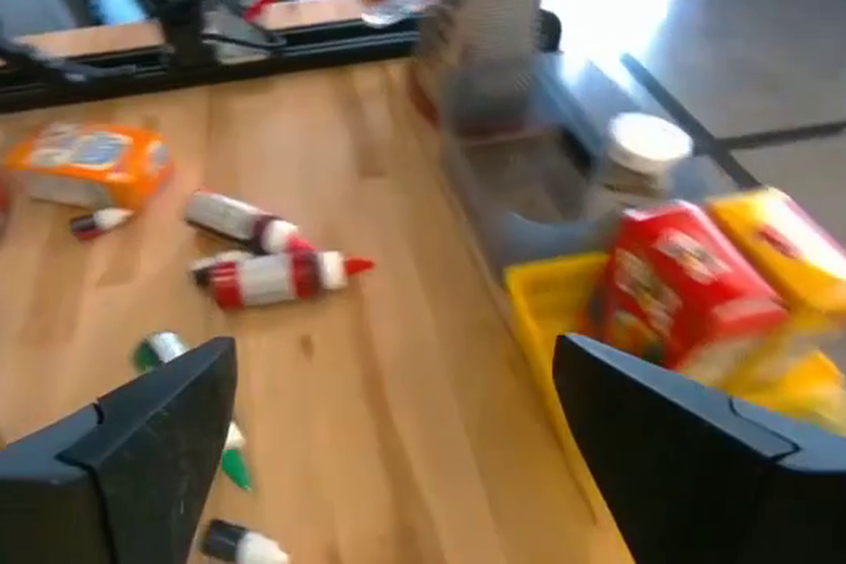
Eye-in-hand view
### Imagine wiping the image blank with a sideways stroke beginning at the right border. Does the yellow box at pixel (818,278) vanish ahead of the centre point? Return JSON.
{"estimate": "yes"}

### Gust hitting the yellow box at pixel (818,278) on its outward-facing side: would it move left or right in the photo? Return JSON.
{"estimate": "left"}

